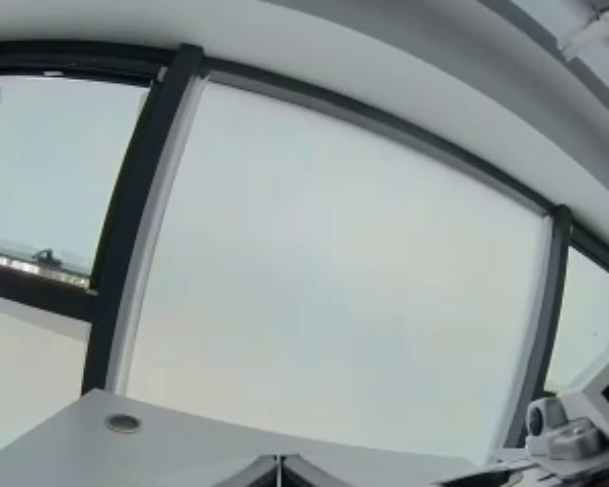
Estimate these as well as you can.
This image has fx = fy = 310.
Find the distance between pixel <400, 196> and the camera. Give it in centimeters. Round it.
I'd estimate 114 cm.

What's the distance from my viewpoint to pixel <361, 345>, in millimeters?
The camera is 1016 mm from pixel <361, 345>.

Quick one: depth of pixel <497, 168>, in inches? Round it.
Estimated at 48 in.

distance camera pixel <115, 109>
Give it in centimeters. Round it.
It's about 99 cm away.

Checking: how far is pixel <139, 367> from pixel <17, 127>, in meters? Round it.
About 1.10 m apart.

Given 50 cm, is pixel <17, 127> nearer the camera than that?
no

